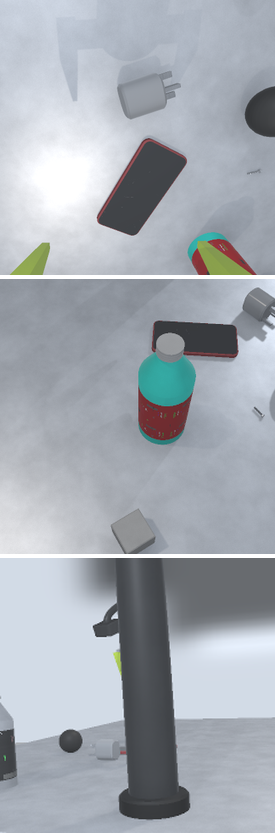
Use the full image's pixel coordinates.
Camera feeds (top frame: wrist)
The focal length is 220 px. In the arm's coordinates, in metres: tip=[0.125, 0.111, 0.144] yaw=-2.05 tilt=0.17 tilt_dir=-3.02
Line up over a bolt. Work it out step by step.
Bolt: pixel (255, 171)
Spot straight below the gripper: (104, 159)
Error right in the picture: about 0.213 m
Error up in the picture: about -0.028 m
Picture right, in the arm's axes = (cos(yaw), sin(yaw)) = (cos(-2.05), sin(-2.05)) = (-0.461, -0.887)
Picture up, in the arm's axes = (-sin(yaw), cos(yaw)) = (0.887, -0.461)
Move = error right * picture right + error up * picture up = 0.213 * (-0.461, -0.887) + (-0.028) * (0.887, -0.461) = (-0.123, -0.176) m
Target = tip + move = (0.125, 0.111) + (-0.123, -0.176) = (0.002, -0.065) m
Length of the move = sqrt((-0.123)^2 + (-0.176)^2) = 0.215 m
Lined up before the move (within 0.02 m)? 0.215 >= 0.02, so no
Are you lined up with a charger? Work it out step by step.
Charger: pixel (145, 94)
Spot straight below the gripper: (104, 159)
Error right in the picture: about 0.038 m
Error up in the picture: about 0.084 m
Picture right, in the arm's axes = (cos(yaw), sin(yaw)) = (cos(-2.05), sin(-2.05)) = (-0.461, -0.887)
Picture up, in the arm's axes = (-sin(yaw), cos(yaw)) = (0.887, -0.461)
Move = error right * picture right + error up * picture up = 0.038 * (-0.461, -0.887) + 0.084 * (0.887, -0.461) = (0.057, -0.072) m
Target = tip + move = (0.125, 0.111) + (0.057, -0.072) = (0.182, 0.039) m
Length of the move = sqrt(0.057^2 + (-0.072)^2) = 0.092 m
Lined up (within 0.02 m)? 0.092 >= 0.02, so no
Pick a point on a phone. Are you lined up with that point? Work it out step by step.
Phone: pixel (141, 187)
Spot straight below the gripper: (104, 159)
Error right in the picture: about 0.049 m
Error up in the picture: about -0.039 m
Picture right, in the arm's axes = (cos(yaw), sin(yaw)) = (cos(-2.05), sin(-2.05)) = (-0.461, -0.887)
Picture up, in the arm's axes = (-sin(yaw), cos(yaw)) = (0.887, -0.461)
Move = error right * picture right + error up * picture up = 0.049 * (-0.461, -0.887) + (-0.039) * (0.887, -0.461) = (-0.057, -0.025) m
Target = tip + move = (0.125, 0.111) + (-0.057, -0.025) = (0.068, 0.086) m
Length of the move = sqrt((-0.057)^2 + (-0.025)^2) = 0.062 m
Lined up (within 0.02 m)? 0.062 >= 0.02, so no
